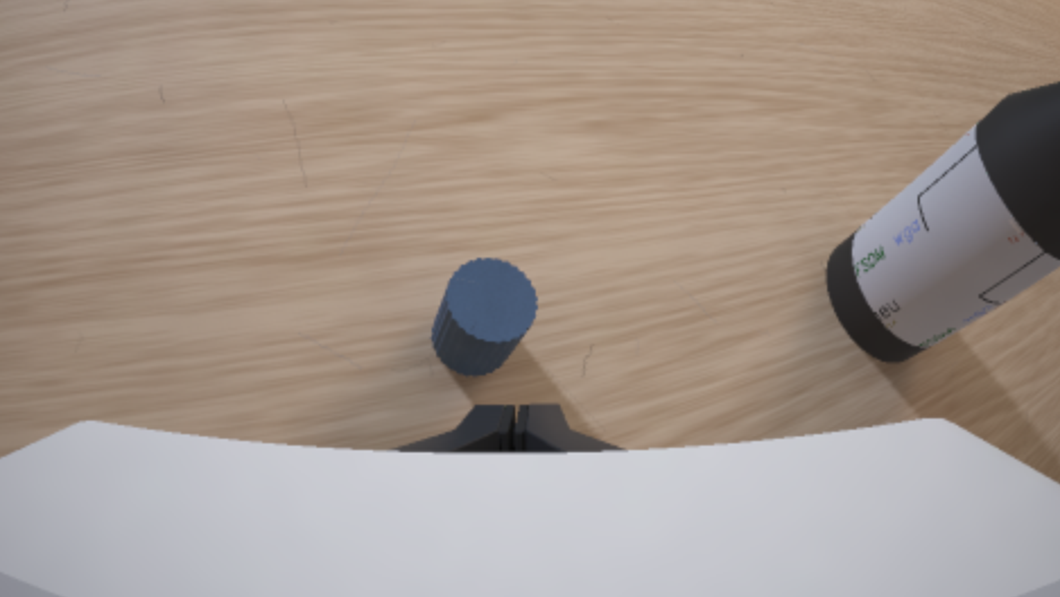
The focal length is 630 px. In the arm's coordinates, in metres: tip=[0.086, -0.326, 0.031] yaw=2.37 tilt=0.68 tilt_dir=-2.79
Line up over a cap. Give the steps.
Cap: at (482, 315)
Going straight down, the gripper lands at: (499, 465)
Gap right in the image: about -0.010 m
Gap up in the image: about 0.028 m
Image right, in the arm's axes = (cos(yaw), sin(yaw)) = (cos(2.37), sin(2.37)) = (-0.717, 0.697)
Image up, in the arm's axes = (-sin(yaw), cos(yaw)) = (-0.697, -0.717)
Move = gap right * image right + gap up * image up = -0.010 * (-0.717, 0.697) + 0.028 * (-0.697, -0.717) = (-0.012, -0.027) m
Target = tip + move = (0.086, -0.326) + (-0.012, -0.027) = (0.074, -0.353) m
Length of the move = sqrt((-0.012)^2 + (-0.027)^2) = 0.030 m
Lined up to begin with (within 0.02 m)? 0.030 >= 0.02, so no
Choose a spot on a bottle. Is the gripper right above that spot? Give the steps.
Bottle: at (1000, 206)
Going straight down, the gripper lands at: (499, 465)
Gap right in the image: about 0.117 m
Gap up in the image: about 0.049 m
Image right, in the arm's axes = (cos(yaw), sin(yaw)) = (cos(2.37), sin(2.37)) = (-0.717, 0.697)
Image up, in the arm's axes = (-sin(yaw), cos(yaw)) = (-0.697, -0.717)
Move = gap right * image right + gap up * image up = 0.117 * (-0.717, 0.697) + 0.049 * (-0.697, -0.717) = (-0.118, 0.046) m
Target = tip + move = (0.086, -0.326) + (-0.118, 0.046) = (-0.032, -0.280) m
Length of the move = sqrt((-0.118)^2 + 0.046^2) = 0.127 m
Lined up (within 0.02 m)? 0.127 >= 0.02, so no
